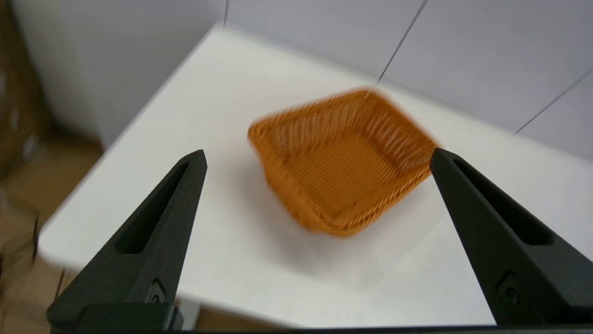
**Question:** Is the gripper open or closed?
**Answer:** Open

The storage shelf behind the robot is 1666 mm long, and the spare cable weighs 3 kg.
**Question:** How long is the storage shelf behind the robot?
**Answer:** 1666 mm

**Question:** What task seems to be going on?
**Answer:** Reaching towards a basket

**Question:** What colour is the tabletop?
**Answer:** The tabletop is white.

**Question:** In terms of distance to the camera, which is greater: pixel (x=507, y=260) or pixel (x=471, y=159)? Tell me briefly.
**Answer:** Between pixel (x=507, y=260) and pixel (x=471, y=159), the one lying at greater depth is pixel (x=471, y=159).

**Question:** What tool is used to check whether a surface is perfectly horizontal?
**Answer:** A spirit level

